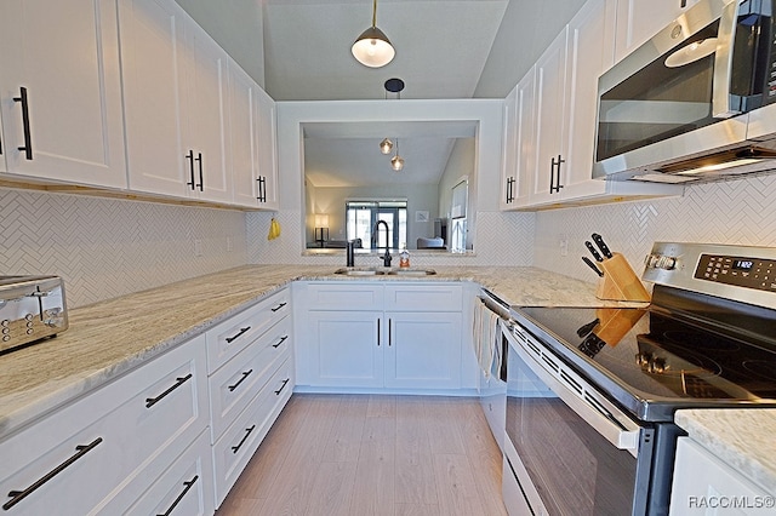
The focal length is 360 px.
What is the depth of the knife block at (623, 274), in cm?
161.0
